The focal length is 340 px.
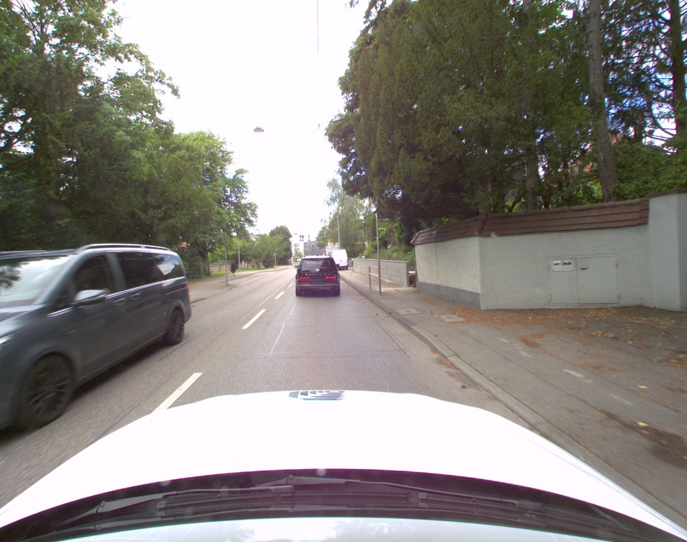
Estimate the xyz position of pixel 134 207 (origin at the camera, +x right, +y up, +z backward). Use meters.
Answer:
(-11.94, 3.59, -18.53)

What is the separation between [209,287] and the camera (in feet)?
67.9

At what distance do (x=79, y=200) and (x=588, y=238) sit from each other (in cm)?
1360

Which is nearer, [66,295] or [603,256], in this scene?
[66,295]

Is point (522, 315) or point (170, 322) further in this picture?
point (522, 315)

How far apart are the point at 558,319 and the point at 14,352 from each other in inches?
321

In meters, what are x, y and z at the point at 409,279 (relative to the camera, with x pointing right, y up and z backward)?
(2.92, -0.35, -16.04)

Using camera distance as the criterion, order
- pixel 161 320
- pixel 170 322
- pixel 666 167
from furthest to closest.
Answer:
pixel 666 167, pixel 170 322, pixel 161 320

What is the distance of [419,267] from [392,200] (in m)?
3.66

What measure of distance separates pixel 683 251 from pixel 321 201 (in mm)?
56001

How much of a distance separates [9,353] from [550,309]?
29.5 feet

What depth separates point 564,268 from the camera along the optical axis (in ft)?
26.6

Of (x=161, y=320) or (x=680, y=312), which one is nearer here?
(x=161, y=320)

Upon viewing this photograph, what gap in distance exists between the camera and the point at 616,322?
641 centimetres

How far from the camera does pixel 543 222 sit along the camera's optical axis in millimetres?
8142

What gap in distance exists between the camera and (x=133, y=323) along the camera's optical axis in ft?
16.0

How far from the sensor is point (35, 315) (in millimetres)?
3407

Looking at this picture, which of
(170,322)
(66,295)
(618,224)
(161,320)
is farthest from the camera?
(618,224)

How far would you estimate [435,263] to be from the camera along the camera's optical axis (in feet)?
38.2

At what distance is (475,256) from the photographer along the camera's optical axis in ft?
28.6

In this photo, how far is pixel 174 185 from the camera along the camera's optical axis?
69.7 feet

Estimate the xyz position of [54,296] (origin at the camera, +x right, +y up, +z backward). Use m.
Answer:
(-3.47, -0.30, -3.83)

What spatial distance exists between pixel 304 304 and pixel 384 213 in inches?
180
